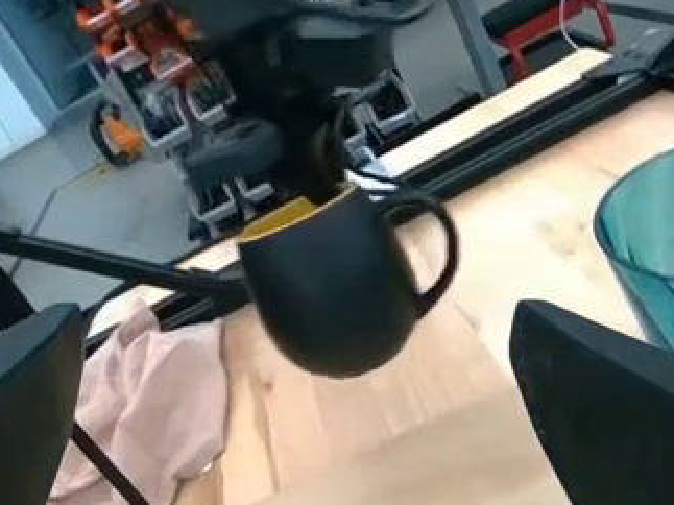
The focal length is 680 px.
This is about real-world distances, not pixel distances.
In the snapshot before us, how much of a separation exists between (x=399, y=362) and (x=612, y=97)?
0.380m

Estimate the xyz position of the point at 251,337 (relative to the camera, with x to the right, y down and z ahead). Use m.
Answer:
(-0.091, 0.087, 0.703)

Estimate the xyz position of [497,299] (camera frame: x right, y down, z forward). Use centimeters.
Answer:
(12.9, 3.8, 59.0)

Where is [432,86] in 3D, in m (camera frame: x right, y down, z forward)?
(0.413, -0.739, 3.069)

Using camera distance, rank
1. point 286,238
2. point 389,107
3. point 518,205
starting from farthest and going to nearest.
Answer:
point 389,107
point 518,205
point 286,238

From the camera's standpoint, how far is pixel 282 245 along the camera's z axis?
38.4cm

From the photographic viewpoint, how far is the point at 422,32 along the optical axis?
12.221 feet

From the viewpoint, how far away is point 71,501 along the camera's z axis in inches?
23.09

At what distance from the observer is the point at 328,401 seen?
576mm

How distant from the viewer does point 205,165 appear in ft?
1.263

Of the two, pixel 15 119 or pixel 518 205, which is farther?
pixel 15 119

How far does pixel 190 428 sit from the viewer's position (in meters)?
0.585

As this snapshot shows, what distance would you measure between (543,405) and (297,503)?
36.7 centimetres

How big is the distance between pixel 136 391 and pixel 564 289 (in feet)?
1.193

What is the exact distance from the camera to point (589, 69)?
0.800 metres

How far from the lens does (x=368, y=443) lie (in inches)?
20.42

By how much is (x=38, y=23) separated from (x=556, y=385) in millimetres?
5567

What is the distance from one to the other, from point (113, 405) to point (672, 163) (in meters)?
0.515

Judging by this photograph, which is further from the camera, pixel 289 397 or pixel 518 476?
pixel 289 397

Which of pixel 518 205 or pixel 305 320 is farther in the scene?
pixel 518 205

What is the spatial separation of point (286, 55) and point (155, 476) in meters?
0.359

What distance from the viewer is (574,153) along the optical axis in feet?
2.360

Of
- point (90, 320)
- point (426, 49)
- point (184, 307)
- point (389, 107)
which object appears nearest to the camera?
point (184, 307)
